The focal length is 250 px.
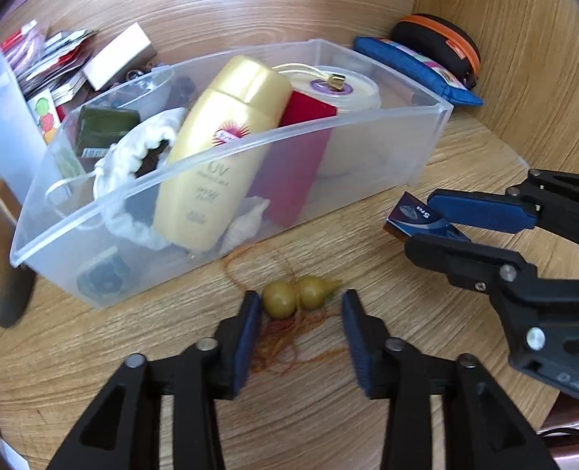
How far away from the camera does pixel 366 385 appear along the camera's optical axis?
0.07 metres

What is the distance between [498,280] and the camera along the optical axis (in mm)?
66

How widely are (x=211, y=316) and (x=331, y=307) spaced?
0.07 meters

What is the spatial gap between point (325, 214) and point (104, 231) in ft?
0.42

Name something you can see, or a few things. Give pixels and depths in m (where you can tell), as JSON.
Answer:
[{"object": "clear bin", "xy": [229, 166]}, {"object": "desk", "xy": [309, 432], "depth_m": 0.091}, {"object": "gourd charm", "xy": [298, 294], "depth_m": 0.119}]

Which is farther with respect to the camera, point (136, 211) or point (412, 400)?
point (136, 211)

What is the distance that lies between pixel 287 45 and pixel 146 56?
0.15m

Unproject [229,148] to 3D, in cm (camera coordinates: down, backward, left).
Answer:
(-3.1, -8.5, 2.2)

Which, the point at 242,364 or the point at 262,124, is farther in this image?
the point at 262,124

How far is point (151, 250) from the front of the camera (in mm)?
107

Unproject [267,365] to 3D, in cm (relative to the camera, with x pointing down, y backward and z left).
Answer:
(6.4, -11.0, 1.1)

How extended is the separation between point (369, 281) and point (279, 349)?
63mm

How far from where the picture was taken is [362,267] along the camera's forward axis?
0.466 feet

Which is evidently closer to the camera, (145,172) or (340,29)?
(145,172)

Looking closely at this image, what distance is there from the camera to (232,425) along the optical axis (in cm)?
9.2

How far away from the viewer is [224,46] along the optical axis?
0.25 m

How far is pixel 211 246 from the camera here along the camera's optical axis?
0.428 feet

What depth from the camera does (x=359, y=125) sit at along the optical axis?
0.10 meters
